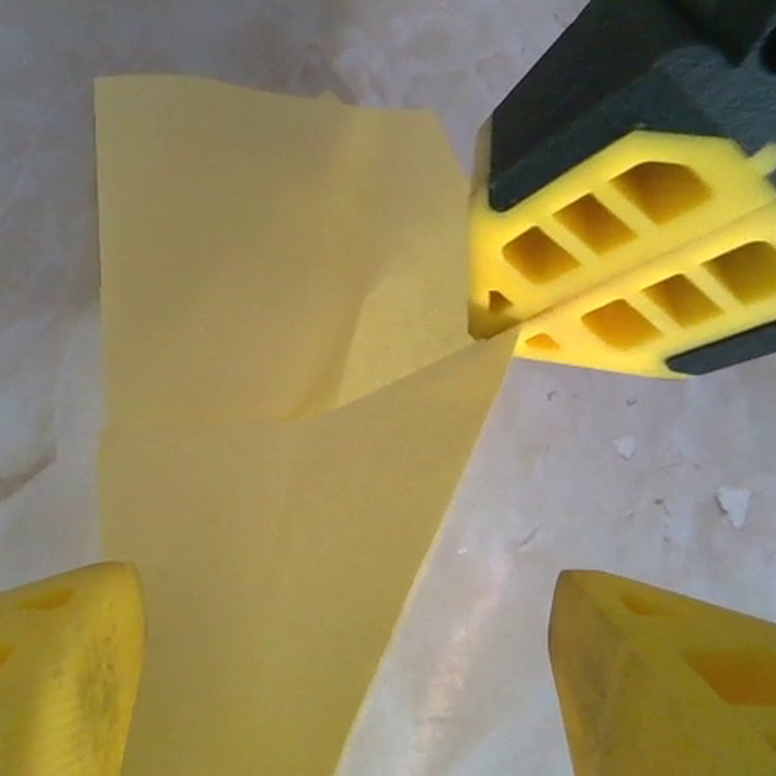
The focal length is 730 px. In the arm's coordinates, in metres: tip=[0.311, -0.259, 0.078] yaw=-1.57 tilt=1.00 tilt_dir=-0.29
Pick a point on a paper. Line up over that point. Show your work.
Paper: at (300, 385)
Where the gripper would land: (227, 640)
Gap right in the image ≈ 0.014 m
Gap up in the image ≈ 0.058 m
Image right, in the arm's axes = (cos(yaw), sin(yaw)) = (cos(-1.57), sin(-1.57)) = (0.001, -1.000)
Image up, in the arm's axes = (-sin(yaw), cos(yaw)) = (1.000, 0.001)
Move = gap right × image right + gap up × image up = 0.014 × (0.001, -1.000) + 0.058 × (1.000, 0.001) = (0.058, -0.014) m
New position = tip + move = (0.311, -0.259) + (0.058, -0.014) = (0.369, -0.273) m
Length of the move = √(0.058² + (-0.014)²) = 0.060 m
Lined up before moving (within 0.02 m)? 0.060 ≥ 0.02, so no
